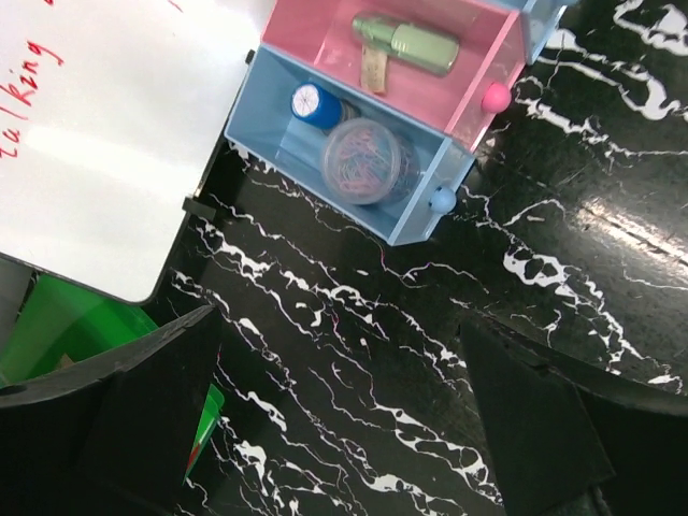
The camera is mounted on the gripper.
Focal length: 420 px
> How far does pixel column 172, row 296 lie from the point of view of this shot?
0.458 metres
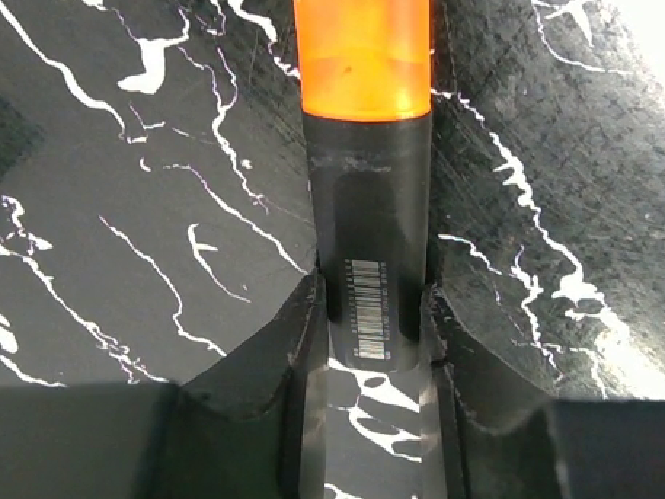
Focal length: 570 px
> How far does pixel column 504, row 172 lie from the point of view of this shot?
0.129 metres
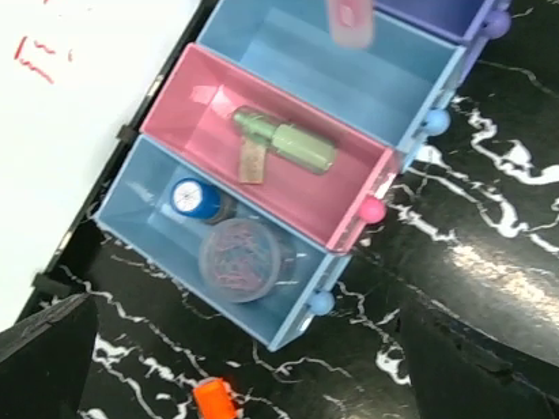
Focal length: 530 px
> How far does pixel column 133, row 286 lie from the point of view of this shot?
0.452 metres
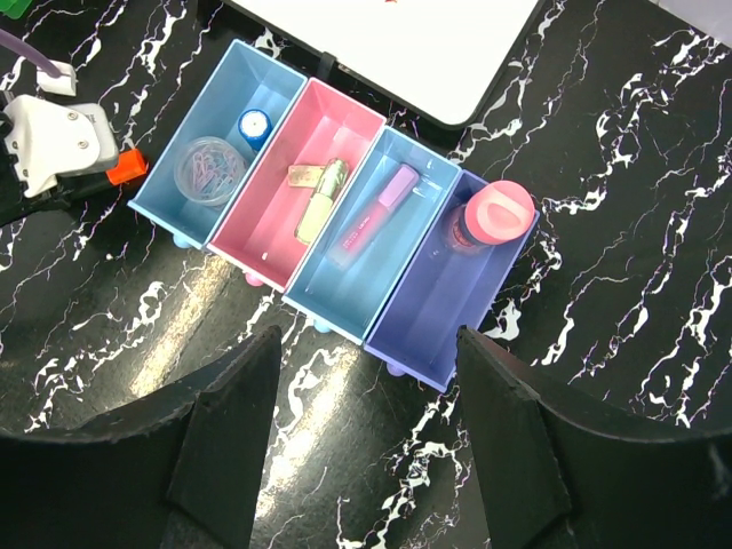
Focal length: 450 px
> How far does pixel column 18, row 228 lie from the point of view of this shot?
0.440 metres
